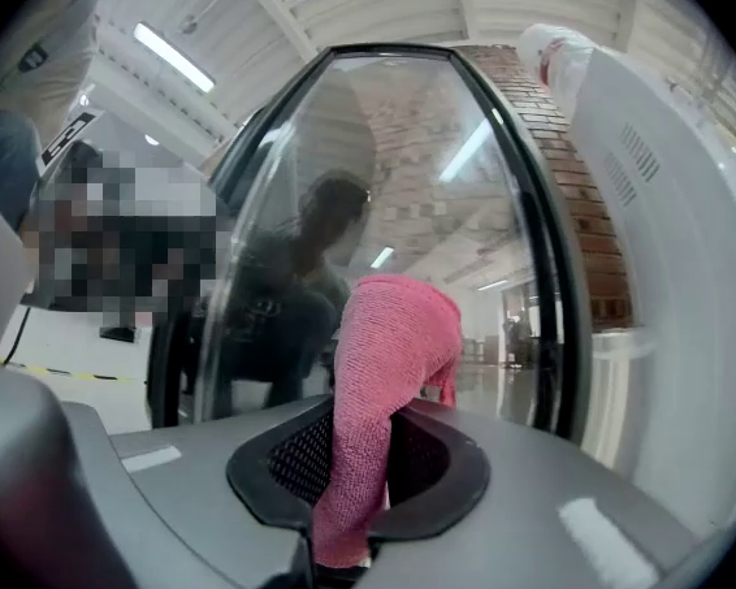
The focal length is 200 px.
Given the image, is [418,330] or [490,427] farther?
[418,330]

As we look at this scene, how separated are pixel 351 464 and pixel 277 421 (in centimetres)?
4.2

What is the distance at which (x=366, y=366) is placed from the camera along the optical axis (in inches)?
3.27

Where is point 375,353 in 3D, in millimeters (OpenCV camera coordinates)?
(3, 26, 85)

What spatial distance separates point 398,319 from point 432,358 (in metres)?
0.03

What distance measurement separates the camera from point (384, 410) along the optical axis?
0.08 m

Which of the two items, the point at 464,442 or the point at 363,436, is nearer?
the point at 464,442

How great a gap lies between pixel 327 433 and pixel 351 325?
0.05m

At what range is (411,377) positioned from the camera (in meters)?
0.08

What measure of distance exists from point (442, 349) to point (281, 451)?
0.276 ft

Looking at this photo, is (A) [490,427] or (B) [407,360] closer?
(A) [490,427]

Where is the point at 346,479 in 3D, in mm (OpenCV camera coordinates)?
(-9, 88, 73)

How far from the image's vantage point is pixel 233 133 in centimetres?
193.2

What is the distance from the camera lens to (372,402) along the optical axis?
0.250 ft

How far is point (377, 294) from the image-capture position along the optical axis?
0.10 meters

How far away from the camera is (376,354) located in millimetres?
85

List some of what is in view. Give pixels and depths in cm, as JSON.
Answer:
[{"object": "cloth", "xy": [392, 360], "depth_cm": 8.4}]

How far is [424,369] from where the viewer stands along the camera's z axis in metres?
0.09
